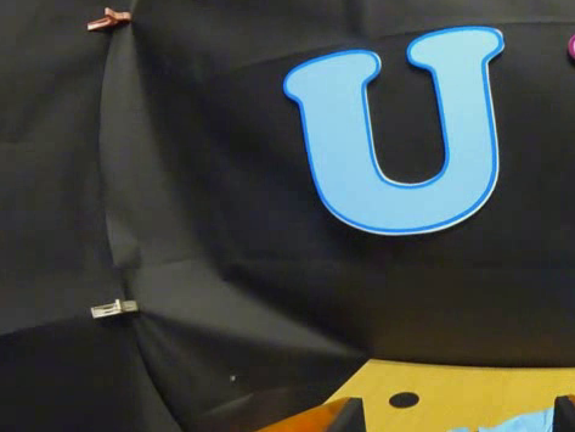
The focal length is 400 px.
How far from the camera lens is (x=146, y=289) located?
0.787m

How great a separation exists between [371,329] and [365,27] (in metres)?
0.576

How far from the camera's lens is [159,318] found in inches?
30.67

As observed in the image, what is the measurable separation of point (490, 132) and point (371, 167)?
178 mm

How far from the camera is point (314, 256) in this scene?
66.1 centimetres

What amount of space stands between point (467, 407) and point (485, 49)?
0.602 metres

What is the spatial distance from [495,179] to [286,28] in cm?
44.6

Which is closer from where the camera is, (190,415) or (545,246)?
(545,246)

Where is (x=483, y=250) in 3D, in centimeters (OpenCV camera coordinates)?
(26.7, 5.4, 49.1)

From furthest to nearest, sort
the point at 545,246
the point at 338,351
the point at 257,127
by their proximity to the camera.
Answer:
1. the point at 338,351
2. the point at 257,127
3. the point at 545,246

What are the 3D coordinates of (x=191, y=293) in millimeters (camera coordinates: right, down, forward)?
(-214, 172, 800)

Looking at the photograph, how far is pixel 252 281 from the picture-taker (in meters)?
0.765

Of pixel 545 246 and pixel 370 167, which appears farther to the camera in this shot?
pixel 370 167

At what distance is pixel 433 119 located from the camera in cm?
48.6

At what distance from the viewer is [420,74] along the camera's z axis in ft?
1.590

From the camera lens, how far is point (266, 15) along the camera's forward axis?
0.628 metres

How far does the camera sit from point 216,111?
0.726 metres

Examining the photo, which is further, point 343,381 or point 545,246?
point 343,381

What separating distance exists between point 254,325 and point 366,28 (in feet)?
2.076

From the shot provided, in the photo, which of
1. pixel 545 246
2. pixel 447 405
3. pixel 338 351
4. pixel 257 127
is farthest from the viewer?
pixel 338 351

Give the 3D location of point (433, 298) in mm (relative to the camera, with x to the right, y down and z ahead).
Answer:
(223, 149, 573)

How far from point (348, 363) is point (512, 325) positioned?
360mm

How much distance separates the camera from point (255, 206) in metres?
0.708
